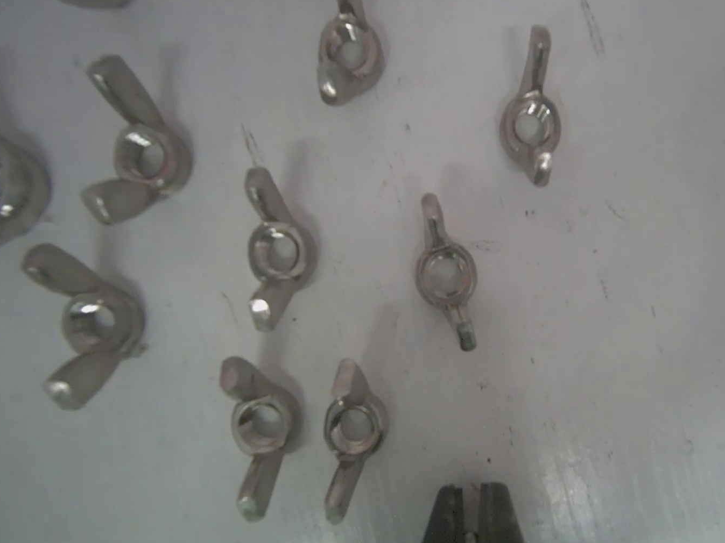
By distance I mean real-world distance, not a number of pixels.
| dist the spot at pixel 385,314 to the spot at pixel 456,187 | 3.7 cm |
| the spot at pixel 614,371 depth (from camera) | 8.6 cm |
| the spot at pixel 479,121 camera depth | 9.5 cm |
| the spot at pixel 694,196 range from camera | 8.4 cm |
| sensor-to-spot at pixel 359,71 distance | 9.6 cm |
